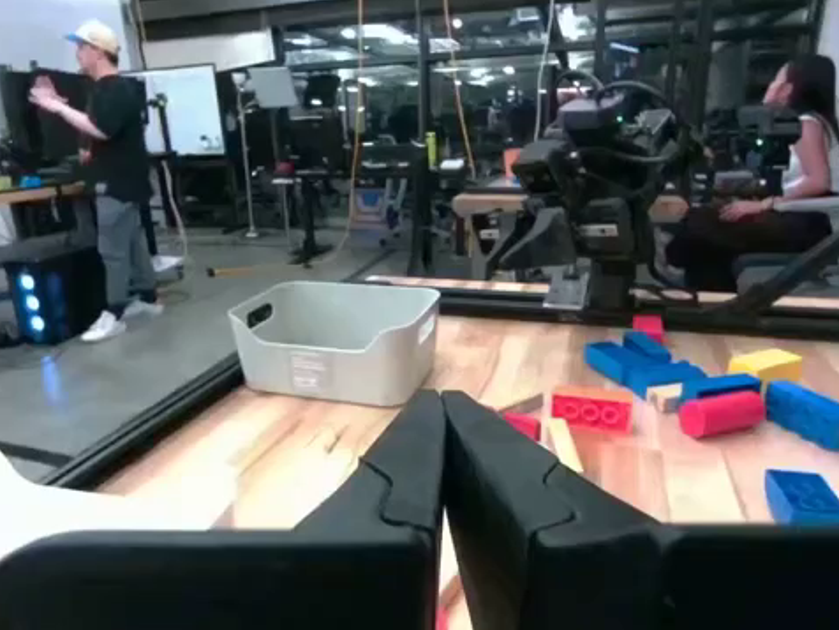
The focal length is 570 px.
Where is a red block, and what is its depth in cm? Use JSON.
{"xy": [721, 413], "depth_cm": 42.1}
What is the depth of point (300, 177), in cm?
368.7
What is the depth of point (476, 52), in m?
3.354
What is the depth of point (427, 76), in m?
3.300
